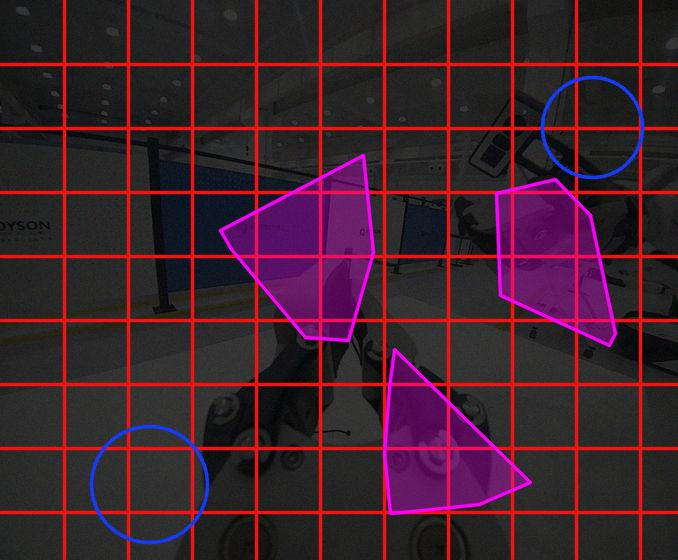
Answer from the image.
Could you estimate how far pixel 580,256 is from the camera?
~0.18 m
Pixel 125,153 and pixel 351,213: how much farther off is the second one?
~1.26 m
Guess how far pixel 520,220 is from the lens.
~0.14 m
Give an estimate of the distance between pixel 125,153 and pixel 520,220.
~2.25 m
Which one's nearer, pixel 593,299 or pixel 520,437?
pixel 520,437
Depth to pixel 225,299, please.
~2.16 m
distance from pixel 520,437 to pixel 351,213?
~2.70 m
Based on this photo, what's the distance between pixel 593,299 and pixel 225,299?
~4.12 m
